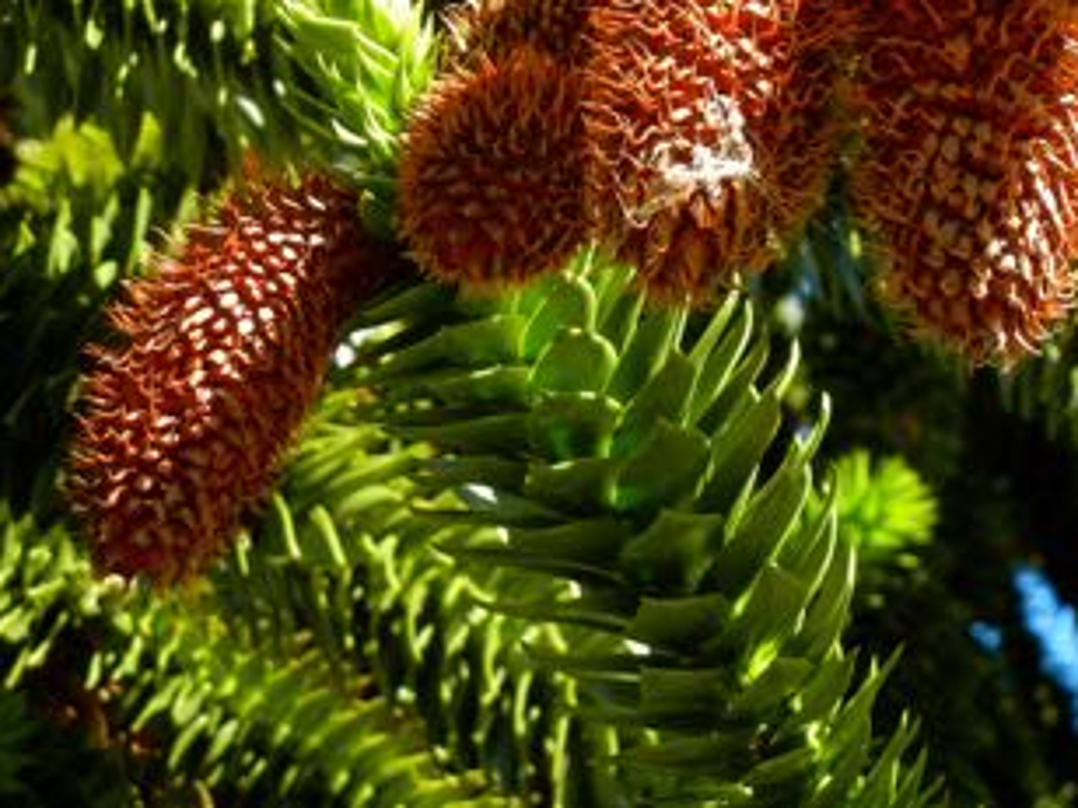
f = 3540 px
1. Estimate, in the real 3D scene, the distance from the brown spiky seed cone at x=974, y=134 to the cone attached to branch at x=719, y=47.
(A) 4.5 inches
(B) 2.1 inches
(B)
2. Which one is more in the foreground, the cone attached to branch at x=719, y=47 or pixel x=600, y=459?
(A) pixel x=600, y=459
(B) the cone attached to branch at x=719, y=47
(B)
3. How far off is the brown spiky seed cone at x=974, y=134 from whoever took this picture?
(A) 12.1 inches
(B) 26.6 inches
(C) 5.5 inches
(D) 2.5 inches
(B)
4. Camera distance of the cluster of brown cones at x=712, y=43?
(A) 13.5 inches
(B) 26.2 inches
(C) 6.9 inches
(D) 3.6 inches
(B)
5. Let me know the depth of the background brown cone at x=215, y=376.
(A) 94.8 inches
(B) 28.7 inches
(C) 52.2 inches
(B)
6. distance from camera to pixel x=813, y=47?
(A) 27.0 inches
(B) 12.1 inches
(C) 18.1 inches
(A)
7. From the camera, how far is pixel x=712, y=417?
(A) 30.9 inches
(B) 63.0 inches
(A)
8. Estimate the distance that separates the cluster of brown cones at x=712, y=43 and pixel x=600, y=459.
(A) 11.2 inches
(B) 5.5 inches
(B)
